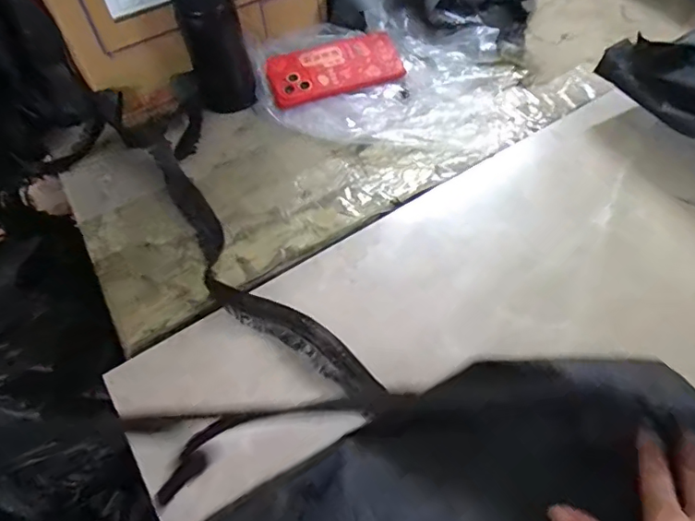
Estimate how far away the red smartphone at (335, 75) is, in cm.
66.6
